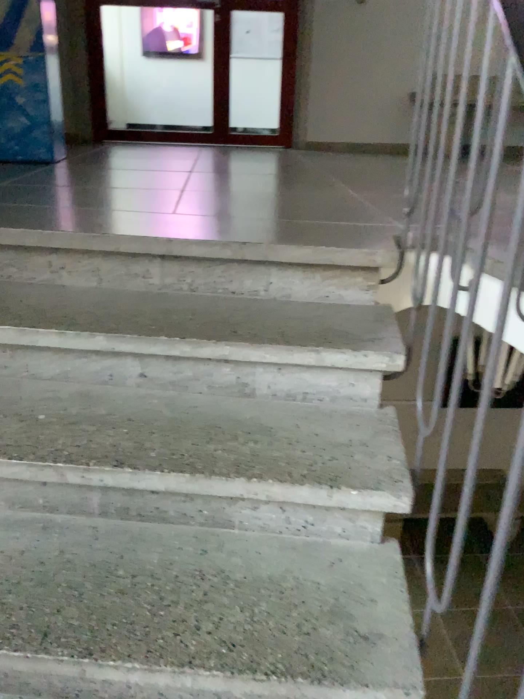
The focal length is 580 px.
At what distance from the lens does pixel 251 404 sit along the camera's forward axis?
1.42 m

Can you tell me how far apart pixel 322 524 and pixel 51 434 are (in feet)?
2.02

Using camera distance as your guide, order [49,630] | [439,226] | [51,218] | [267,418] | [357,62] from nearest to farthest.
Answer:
1. [49,630]
2. [439,226]
3. [267,418]
4. [51,218]
5. [357,62]

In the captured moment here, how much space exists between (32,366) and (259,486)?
2.29 ft

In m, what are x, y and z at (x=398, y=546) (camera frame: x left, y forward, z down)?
(-0.29, 1.21, 0.42)

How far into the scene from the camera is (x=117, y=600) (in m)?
1.06

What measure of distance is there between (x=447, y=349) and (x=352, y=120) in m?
4.25

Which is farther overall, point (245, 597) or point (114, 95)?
point (114, 95)

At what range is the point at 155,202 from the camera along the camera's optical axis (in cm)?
219

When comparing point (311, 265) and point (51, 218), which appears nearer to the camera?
point (311, 265)

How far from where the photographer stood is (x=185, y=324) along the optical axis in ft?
4.91

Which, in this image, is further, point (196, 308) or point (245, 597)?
point (196, 308)

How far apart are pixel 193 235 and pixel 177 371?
0.43 m

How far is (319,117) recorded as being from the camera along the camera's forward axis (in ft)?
15.9

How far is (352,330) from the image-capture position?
4.81ft

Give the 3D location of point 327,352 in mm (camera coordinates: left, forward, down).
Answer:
(-156, 1366, 24)

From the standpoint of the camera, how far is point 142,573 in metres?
1.12

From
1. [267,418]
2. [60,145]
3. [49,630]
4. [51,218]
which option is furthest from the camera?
[60,145]

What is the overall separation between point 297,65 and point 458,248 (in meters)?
4.19

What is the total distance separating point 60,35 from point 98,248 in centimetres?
263

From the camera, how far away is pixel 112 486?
1.20m

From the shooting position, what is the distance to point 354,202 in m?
2.29

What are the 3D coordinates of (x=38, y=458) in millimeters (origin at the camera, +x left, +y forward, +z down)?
(461, 1205, 242)
